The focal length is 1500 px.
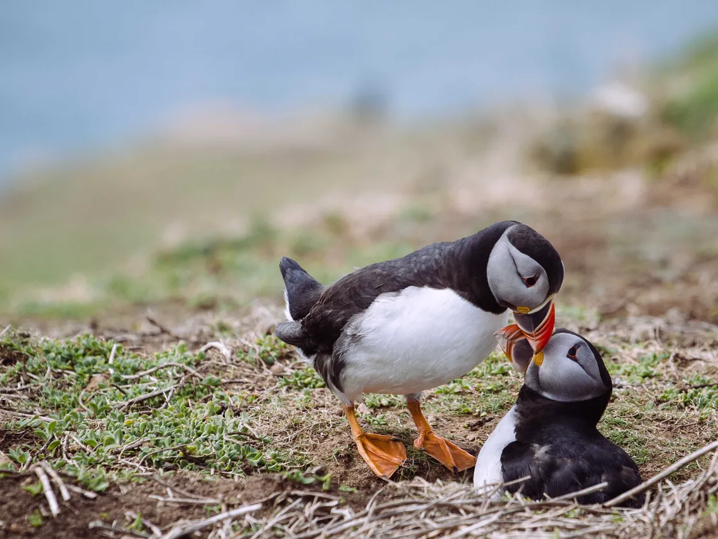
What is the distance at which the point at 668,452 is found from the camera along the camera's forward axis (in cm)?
770

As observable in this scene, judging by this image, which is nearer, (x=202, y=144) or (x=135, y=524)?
(x=135, y=524)

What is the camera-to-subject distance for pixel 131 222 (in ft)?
115

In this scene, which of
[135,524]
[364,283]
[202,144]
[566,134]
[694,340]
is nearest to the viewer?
[135,524]

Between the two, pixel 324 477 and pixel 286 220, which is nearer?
pixel 324 477

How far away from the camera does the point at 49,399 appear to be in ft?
27.4

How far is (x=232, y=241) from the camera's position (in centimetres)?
1903

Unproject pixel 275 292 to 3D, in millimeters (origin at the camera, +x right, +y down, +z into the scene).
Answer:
(-780, 216, 14000)

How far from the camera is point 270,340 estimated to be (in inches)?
393

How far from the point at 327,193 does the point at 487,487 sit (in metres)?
25.8

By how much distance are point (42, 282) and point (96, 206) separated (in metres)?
13.0

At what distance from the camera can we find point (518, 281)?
6420 millimetres

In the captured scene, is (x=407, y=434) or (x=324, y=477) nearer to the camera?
(x=324, y=477)

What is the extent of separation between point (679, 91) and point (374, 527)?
24.5 m

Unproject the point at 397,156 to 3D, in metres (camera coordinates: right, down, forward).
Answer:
(1.06, -3.08, 41.05)

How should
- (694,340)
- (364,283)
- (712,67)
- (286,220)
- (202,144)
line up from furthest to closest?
(202,144) → (712,67) → (286,220) → (694,340) → (364,283)

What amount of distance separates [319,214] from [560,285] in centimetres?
1475

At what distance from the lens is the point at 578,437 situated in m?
6.87

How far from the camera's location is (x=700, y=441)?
25.7 ft

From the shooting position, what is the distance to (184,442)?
7.47 meters

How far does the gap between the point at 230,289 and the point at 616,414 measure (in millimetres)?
6672

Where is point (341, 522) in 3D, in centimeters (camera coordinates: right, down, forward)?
(-7, 102, 605)

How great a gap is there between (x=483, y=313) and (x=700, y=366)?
3.33 metres
